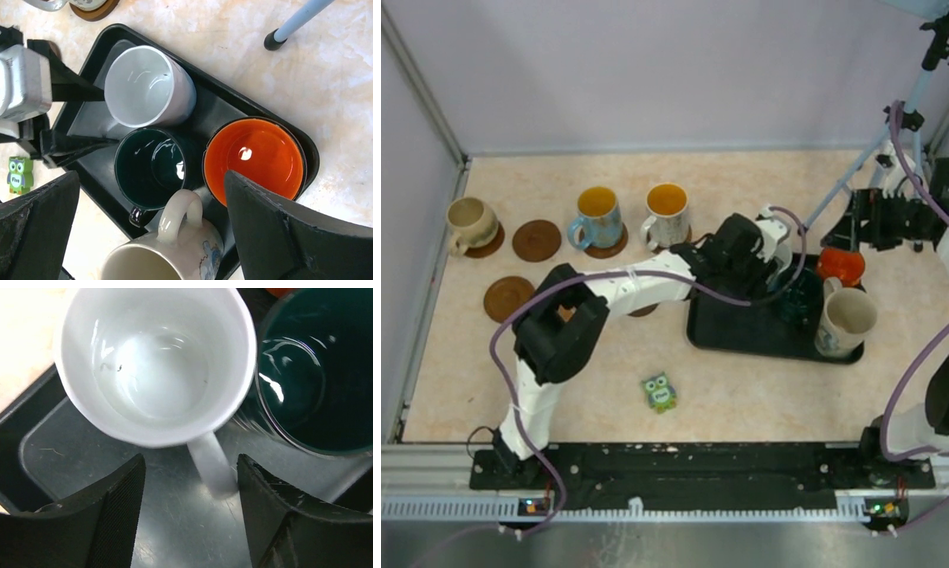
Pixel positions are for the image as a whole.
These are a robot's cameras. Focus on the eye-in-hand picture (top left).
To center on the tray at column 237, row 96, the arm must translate right.
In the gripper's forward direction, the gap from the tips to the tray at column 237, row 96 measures 6 in.
